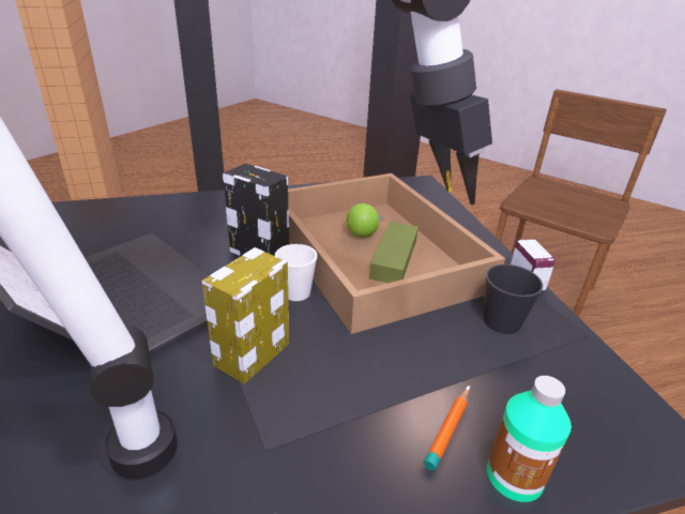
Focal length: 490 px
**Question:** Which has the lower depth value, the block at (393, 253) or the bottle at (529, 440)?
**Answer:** The bottle, I think.

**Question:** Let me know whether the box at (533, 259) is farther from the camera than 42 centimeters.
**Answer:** Yes.

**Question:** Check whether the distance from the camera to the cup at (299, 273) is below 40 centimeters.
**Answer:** No.

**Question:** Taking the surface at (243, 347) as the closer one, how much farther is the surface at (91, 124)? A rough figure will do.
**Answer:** Depth difference is 96 centimeters.

